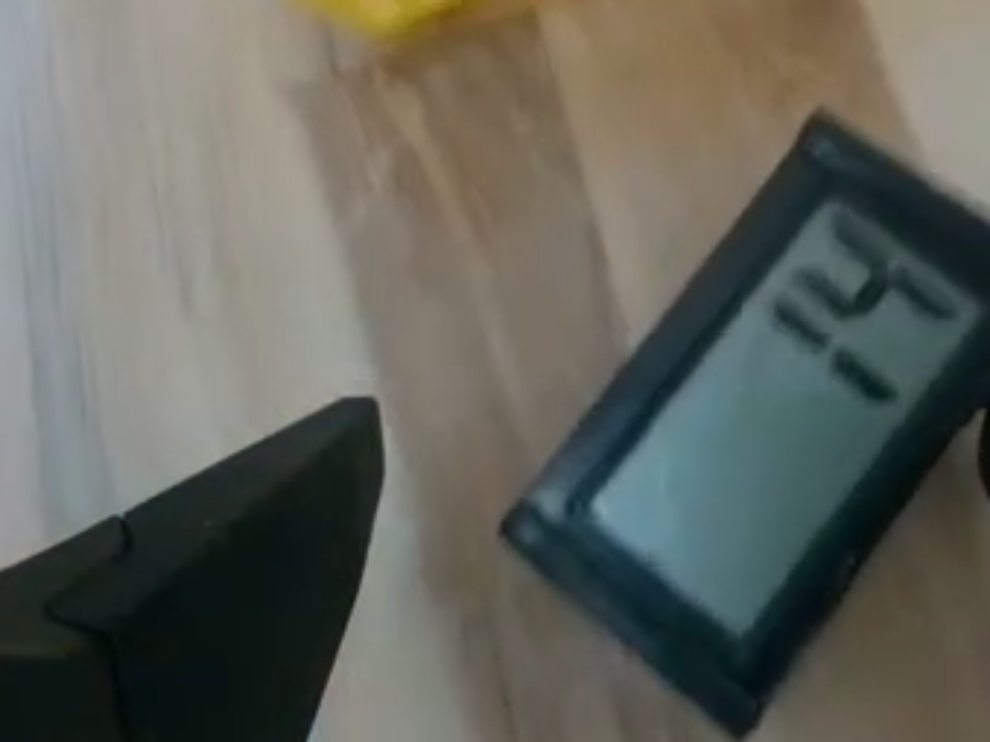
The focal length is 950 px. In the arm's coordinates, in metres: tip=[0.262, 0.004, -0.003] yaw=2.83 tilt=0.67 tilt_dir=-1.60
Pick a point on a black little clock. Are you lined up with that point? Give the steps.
Black little clock: at (839, 340)
Where the gripper would land if it went straight down: (695, 425)
Error right in the image ~ 0.017 m
Error up in the image ~ 0.009 m
Image right, in the arm's axes = (cos(yaw), sin(yaw)) = (cos(2.83), sin(2.83)) = (-0.952, 0.307)
Image up, in the arm's axes = (-sin(yaw), cos(yaw)) = (-0.307, -0.952)
Move = error right * image right + error up * image up = 0.017 * (-0.952, 0.307) + 0.009 * (-0.307, -0.952) = (-0.019, -0.003) m
New position = tip + move = (0.262, 0.004) + (-0.019, -0.003) = (0.243, 0.001) m
Length of the move = sqrt((-0.019)**2 + (-0.003)**2) = 0.019 m
Lined up (within 0.02 m)? 0.019 < 0.02, so yes
